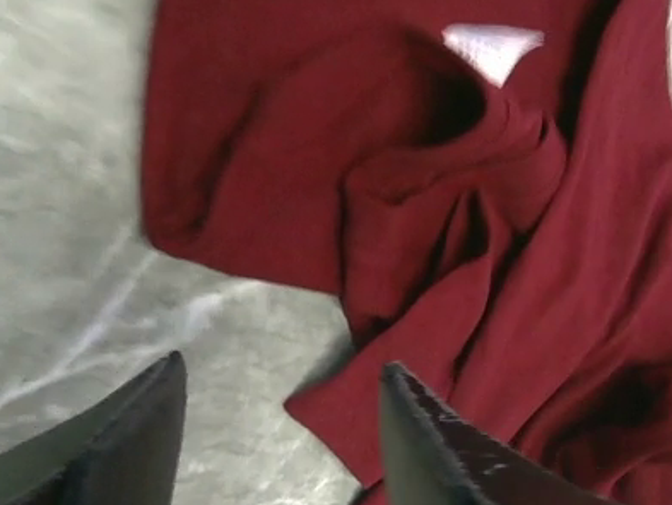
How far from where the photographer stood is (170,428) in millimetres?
128

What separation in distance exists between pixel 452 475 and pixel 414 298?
0.189 m

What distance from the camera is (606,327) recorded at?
342mm

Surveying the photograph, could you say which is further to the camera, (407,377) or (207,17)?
(207,17)

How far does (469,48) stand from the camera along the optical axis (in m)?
0.266

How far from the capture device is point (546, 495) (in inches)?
3.01

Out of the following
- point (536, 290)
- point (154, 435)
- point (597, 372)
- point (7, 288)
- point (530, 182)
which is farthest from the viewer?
point (597, 372)

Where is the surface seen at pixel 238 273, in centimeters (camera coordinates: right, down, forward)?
(-3.4, 0.7, 23.0)

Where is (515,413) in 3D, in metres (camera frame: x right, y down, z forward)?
(0.087, 0.078, 0.323)

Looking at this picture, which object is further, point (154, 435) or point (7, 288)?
point (7, 288)

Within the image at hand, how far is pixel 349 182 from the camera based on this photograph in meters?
0.240

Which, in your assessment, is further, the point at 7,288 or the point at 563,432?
the point at 563,432

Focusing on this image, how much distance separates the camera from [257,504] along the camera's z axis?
0.874ft

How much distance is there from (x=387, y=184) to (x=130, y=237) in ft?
0.309

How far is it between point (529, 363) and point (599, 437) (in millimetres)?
81

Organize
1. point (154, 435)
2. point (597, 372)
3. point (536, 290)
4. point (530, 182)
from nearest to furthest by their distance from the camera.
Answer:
point (154, 435) < point (530, 182) < point (536, 290) < point (597, 372)

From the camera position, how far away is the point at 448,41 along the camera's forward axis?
0.843ft

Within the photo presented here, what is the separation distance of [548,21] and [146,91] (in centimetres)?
18.6

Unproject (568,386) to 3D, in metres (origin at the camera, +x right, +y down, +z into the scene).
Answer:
(0.120, 0.069, 0.346)

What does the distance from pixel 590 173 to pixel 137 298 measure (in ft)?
0.679

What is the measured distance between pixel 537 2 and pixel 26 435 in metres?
0.263

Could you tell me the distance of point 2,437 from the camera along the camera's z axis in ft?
0.647

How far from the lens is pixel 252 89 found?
213mm
